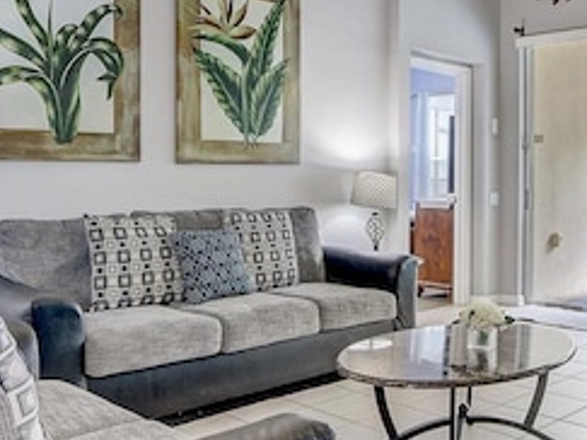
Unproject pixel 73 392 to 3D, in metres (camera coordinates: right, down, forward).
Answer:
(-0.69, 0.55, 2.67)

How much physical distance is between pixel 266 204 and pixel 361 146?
36.0 inches

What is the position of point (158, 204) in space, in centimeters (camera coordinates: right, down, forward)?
(-74, -10, 454)

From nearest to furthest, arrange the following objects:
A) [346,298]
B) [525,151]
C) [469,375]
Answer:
[469,375], [346,298], [525,151]

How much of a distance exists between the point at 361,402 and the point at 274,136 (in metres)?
1.91

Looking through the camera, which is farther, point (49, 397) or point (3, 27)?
point (3, 27)

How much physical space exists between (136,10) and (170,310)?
66.6 inches

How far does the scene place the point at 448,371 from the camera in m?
2.66

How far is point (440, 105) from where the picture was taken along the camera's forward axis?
8781 mm

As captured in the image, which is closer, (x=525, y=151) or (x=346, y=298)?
(x=346, y=298)

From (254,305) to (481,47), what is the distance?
11.4 ft

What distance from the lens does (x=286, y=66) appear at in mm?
4984

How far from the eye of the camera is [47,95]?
4.06m

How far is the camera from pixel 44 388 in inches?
107

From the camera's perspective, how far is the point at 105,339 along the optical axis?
3369 millimetres

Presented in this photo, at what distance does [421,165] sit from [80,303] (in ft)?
18.5

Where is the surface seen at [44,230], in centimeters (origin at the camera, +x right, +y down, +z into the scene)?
(-116, 4, 391)

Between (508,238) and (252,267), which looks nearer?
(252,267)

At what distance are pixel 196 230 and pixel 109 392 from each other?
1156 mm

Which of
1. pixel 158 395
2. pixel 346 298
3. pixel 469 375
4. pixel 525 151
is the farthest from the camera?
pixel 525 151

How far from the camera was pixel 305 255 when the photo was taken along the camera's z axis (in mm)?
4687

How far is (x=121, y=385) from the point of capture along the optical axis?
343 centimetres

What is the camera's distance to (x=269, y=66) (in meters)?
4.91
